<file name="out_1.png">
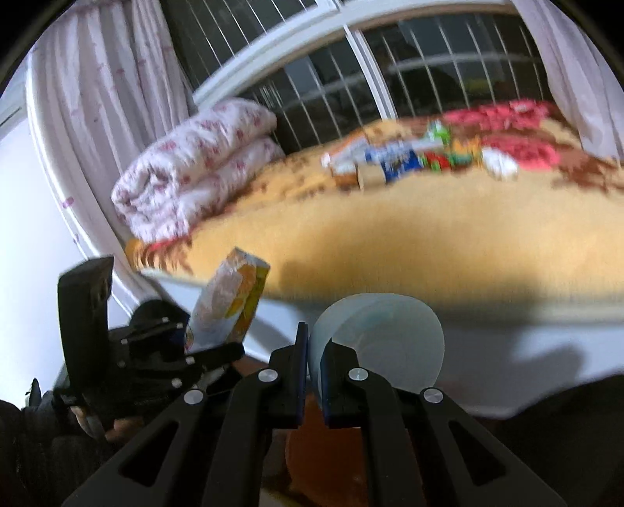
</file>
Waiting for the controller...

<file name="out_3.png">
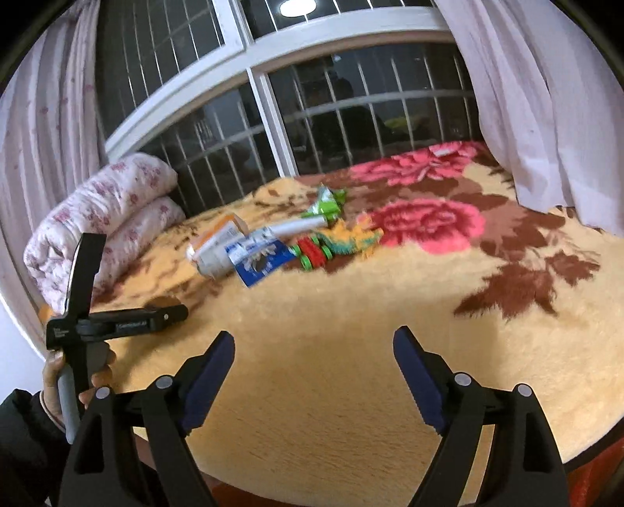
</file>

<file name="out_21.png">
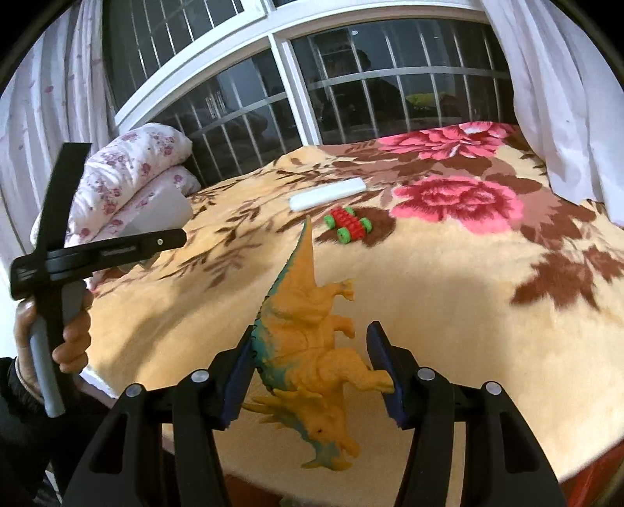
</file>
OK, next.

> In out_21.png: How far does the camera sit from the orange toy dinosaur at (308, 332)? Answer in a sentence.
The orange toy dinosaur at (308, 332) lies at roughly 9.4 cm from the camera.
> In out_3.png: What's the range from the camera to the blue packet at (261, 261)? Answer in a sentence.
The image puts the blue packet at (261, 261) at a depth of 32.1 cm.
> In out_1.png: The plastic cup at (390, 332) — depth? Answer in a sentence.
The plastic cup at (390, 332) is at a depth of 11.1 cm.
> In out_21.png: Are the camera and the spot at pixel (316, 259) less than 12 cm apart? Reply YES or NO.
NO.
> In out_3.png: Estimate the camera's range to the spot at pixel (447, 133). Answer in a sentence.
The scene depth at the spot at pixel (447, 133) is 60.5 cm.
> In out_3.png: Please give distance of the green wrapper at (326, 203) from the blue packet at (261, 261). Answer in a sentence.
The direct distance between the green wrapper at (326, 203) and the blue packet at (261, 261) works out to 15.4 cm.
